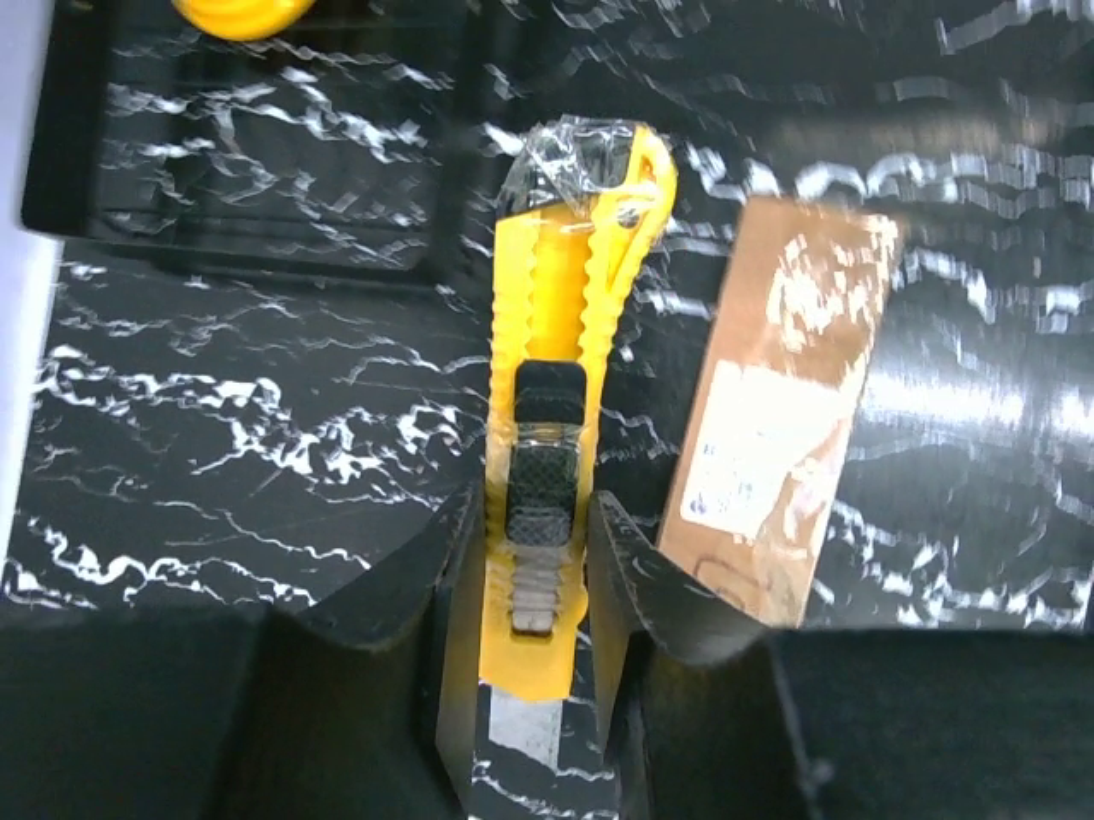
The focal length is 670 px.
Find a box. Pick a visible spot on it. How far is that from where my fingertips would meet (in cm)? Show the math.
Where the fingertips would meet: at (540, 502), depth ≈ 14.9 cm
Box: at (811, 269), depth ≈ 30.6 cm
Forward = object depth − fingertip depth = 30.6 − 14.9 = 15.7 cm
Right of the fingertips ≈ 12.2 cm
Down from the fingertips ≈ -8.7 cm
Distance = √(forward² + right² + down²) = √(15.7² + 12.2² + (-8.7)²) = 21.7 cm
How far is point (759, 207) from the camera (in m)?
0.31
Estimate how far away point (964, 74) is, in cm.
35.7
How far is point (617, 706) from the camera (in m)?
0.08
